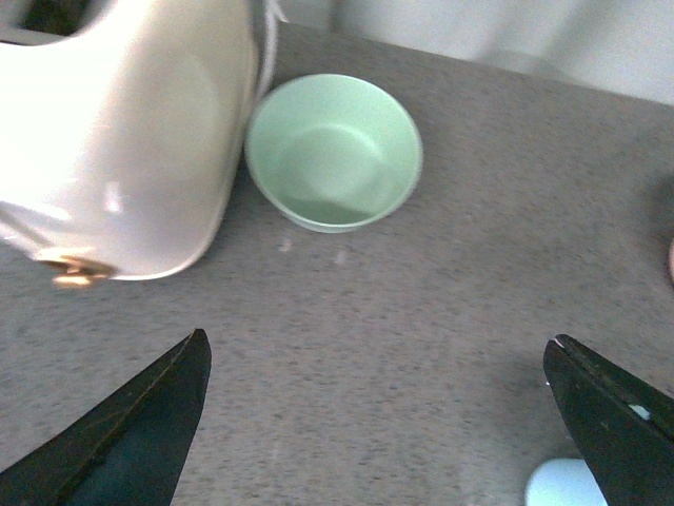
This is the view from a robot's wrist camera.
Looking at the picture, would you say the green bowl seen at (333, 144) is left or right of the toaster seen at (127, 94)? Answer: right
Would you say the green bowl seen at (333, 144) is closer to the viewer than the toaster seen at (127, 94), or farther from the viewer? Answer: farther
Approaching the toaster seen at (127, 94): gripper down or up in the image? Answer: up
